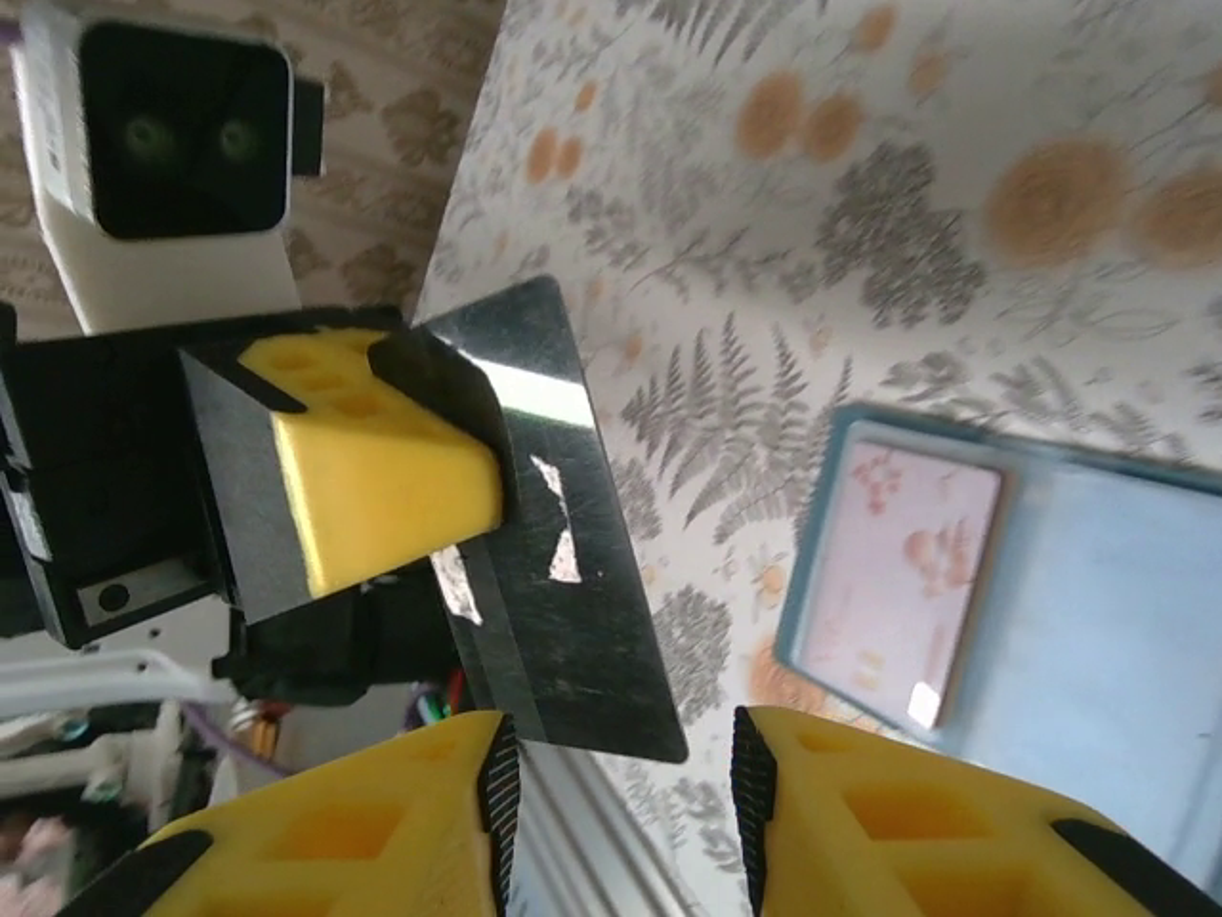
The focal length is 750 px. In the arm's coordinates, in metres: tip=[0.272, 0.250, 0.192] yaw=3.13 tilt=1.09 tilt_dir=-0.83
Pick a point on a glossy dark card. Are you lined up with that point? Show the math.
Glossy dark card: at (554, 612)
Spot straight below the gripper: (1132, 691)
Gap right in the picture ≈ -0.037 m
Gap up in the picture ≈ 0.019 m
Picture right, in the arm's axes = (cos(yaw), sin(yaw)) = (cos(3.13), sin(3.13)) = (-1.000, 0.012)
Picture up, in the arm's axes = (-sin(yaw), cos(yaw)) = (-0.012, -1.000)
Move = gap right × picture right + gap up × picture up = -0.037 × (-1.000, 0.012) + 0.019 × (-0.012, -1.000) = (0.037, -0.019) m
Target = tip + move = (0.272, 0.250) + (0.037, -0.019) = (0.309, 0.231) m
Length of the move = √(0.037² + (-0.019)²) = 0.042 m
Lined up (within 0.02 m)? 0.042 ≥ 0.02, so no
